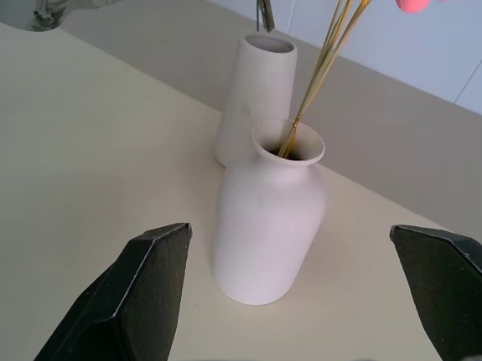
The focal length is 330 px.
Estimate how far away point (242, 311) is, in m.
0.28
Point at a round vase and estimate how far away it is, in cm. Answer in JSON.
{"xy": [266, 221], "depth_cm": 22.0}
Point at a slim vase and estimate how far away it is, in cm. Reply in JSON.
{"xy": [256, 93], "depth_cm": 32.3}
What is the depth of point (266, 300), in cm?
28.1
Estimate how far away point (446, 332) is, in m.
0.08
